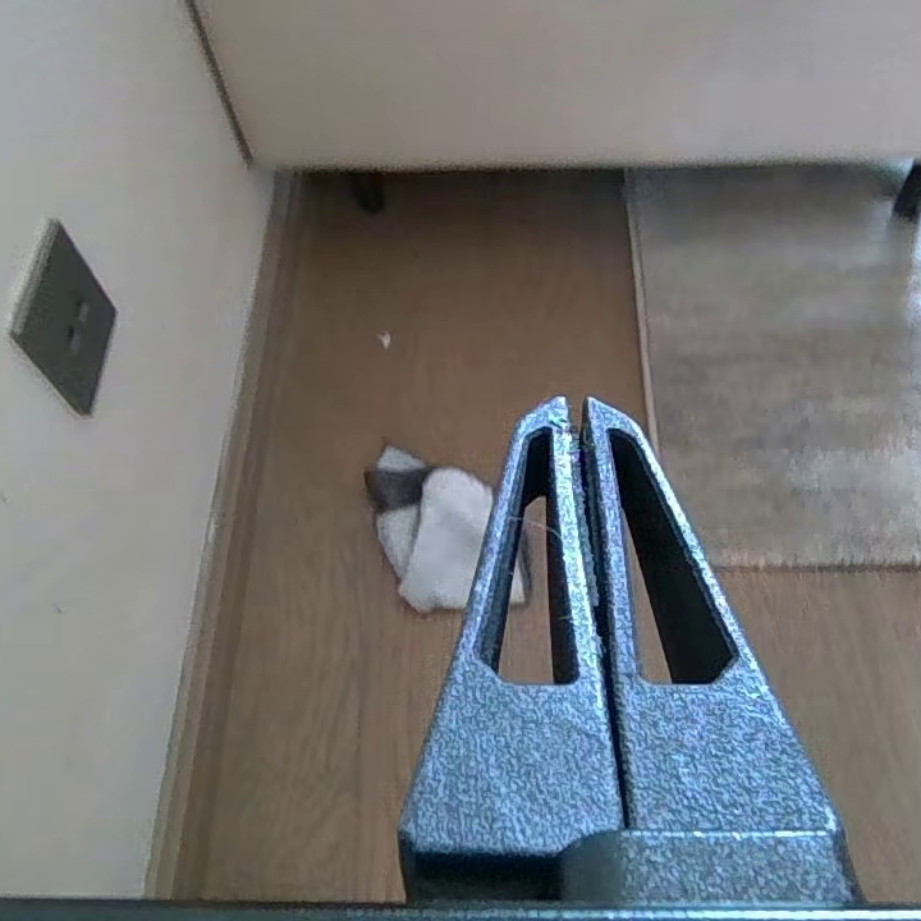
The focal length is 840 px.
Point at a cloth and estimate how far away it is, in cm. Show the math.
Position in the image: (438, 537)
Edge pixels: (399, 594), (437, 466)
Apparent span = sqrt((437 - 399)**2 + (594 - 466)**2) = 134 px
Actual span ~ 12.4 cm
Depth = focal length * actual span / apparent span = 840 * 12.4 / 134 = 77.7 cm
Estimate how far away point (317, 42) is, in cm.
72.0
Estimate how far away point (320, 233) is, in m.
1.00
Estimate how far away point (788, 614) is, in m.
0.77
